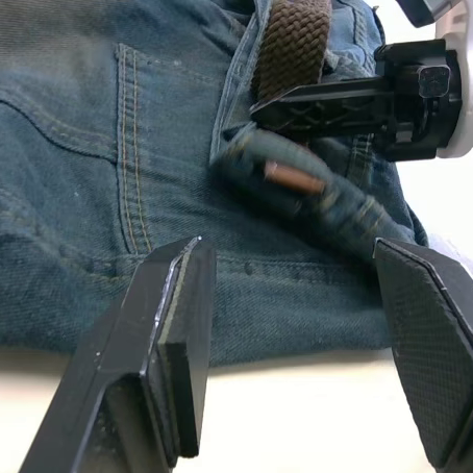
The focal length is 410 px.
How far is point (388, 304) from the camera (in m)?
0.09
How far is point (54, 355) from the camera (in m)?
0.13
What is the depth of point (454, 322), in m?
0.06
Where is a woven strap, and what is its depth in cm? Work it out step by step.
Position in the image: (292, 54)
Endpoints: (262, 43), (323, 57)
Span in pixels = √((323 − 262)² + (57 − 43)²) = 63 px
True span ≈ 3.4 cm
Distance = focal length × true span / span in pixels = 410 × 3.4 / 63 = 22.1 cm
